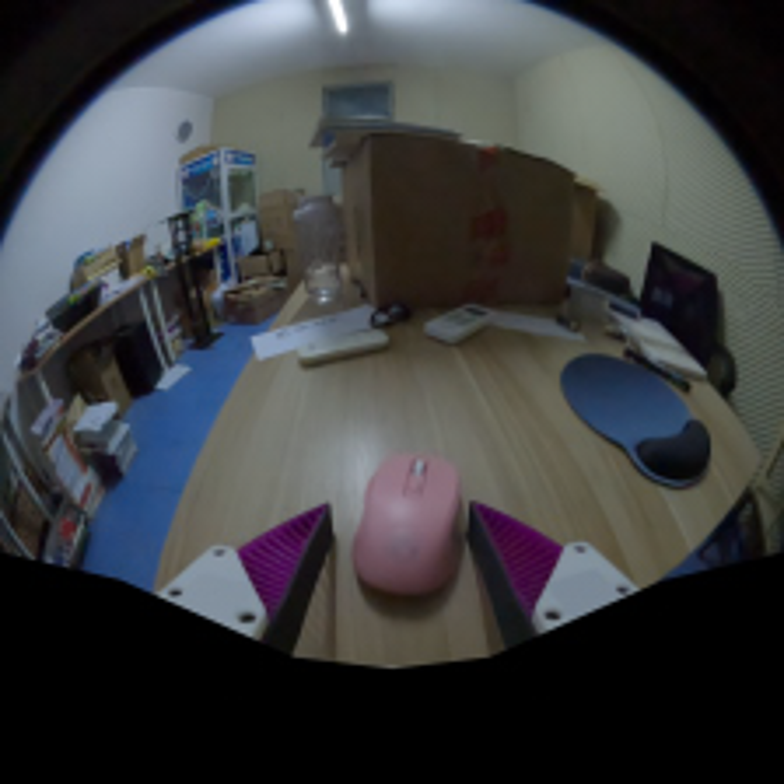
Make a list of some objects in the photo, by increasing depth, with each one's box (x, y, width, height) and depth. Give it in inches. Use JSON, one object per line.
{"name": "pink computer mouse", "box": [354, 455, 104, 140], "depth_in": 5.9}
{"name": "white power strip", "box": [298, 329, 90, 35], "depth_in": 15.1}
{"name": "white calculator", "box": [424, 304, 70, 39], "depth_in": 17.1}
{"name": "cardboard box", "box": [343, 133, 231, 175], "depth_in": 17.1}
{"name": "white paper sheet", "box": [494, 312, 90, 28], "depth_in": 18.9}
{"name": "clear plastic bottle", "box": [294, 196, 49, 108], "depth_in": 19.0}
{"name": "white paper sheet", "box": [252, 304, 122, 56], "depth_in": 19.3}
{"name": "cardboard box", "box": [570, 178, 28, 84], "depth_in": 60.1}
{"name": "cardboard box", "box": [224, 276, 63, 50], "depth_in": 92.9}
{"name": "cardboard box", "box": [259, 189, 45, 59], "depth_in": 102.1}
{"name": "cardboard box", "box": [238, 248, 49, 32], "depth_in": 108.3}

